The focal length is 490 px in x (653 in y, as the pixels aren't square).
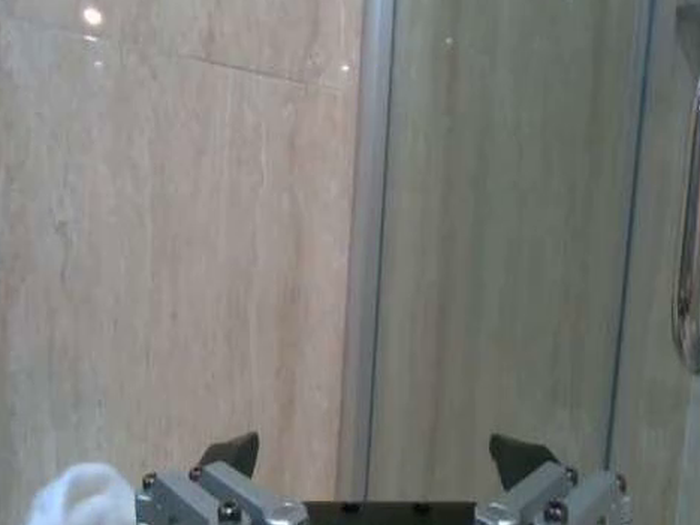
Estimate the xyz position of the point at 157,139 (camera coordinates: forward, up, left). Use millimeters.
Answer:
(556, 105, 221)

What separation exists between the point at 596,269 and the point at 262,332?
1.307 feet

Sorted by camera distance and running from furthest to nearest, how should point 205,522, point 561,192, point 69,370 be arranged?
point 69,370 > point 561,192 > point 205,522

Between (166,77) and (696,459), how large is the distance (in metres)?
0.561

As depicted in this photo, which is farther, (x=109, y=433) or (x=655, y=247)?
(x=109, y=433)

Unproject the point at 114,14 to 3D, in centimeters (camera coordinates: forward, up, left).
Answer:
(53.1, 20.2, 25.7)

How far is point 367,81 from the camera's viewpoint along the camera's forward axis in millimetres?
650

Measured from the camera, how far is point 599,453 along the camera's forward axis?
1.164 feet

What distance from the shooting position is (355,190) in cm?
66.0

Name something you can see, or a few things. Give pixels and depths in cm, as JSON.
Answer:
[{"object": "chrome handle", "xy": [699, 207], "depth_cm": 29.3}]

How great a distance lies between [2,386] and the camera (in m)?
0.505

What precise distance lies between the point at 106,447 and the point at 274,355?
0.210m

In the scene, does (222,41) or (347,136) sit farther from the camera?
(347,136)

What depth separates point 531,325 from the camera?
0.421m

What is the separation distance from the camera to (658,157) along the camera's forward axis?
0.329 metres

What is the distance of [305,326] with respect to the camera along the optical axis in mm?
646

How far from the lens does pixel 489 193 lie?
1.579 ft

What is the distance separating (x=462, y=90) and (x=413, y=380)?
0.256 metres
